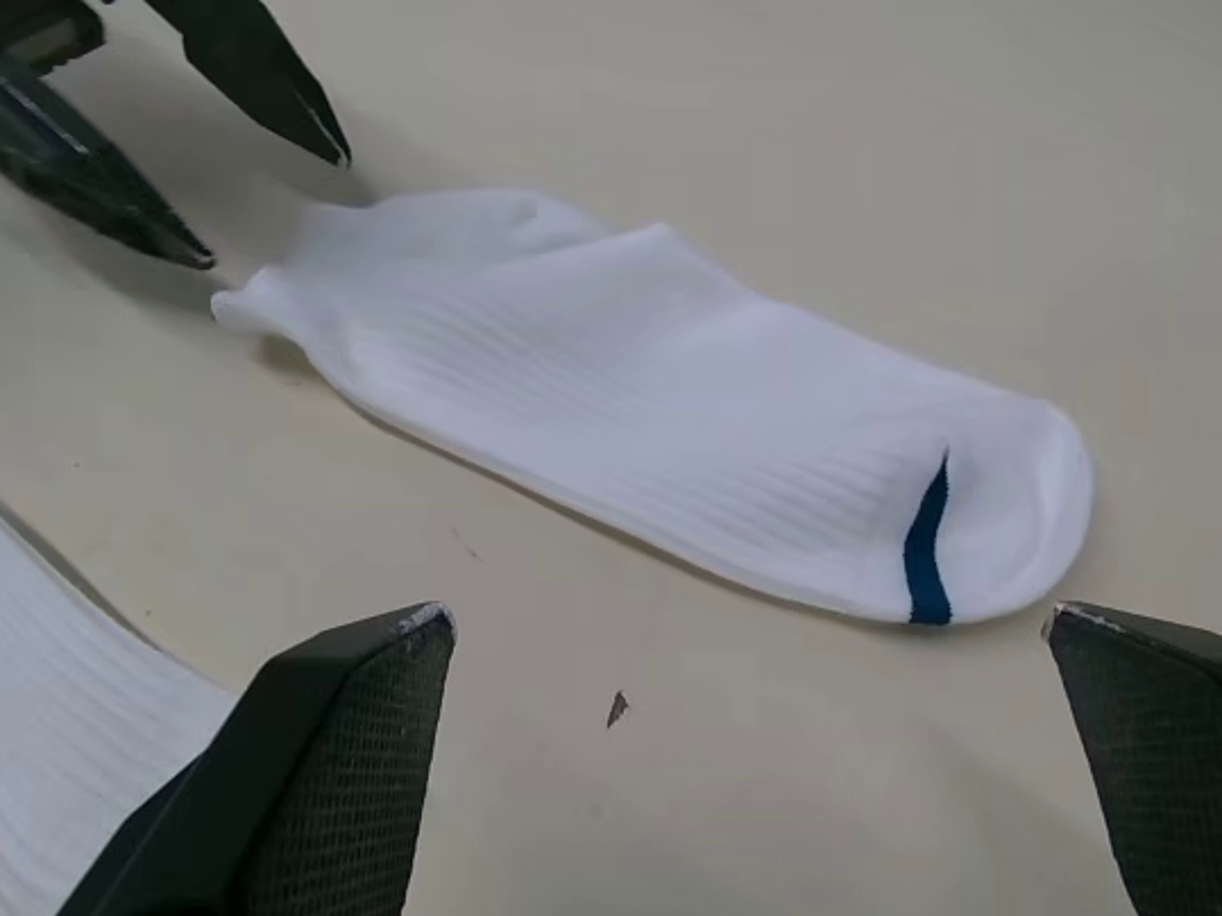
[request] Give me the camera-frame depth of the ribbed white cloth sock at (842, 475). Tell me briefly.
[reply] Estimated at 8.2 in.
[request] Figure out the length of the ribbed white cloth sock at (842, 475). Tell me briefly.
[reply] 8.7 in, roughly.
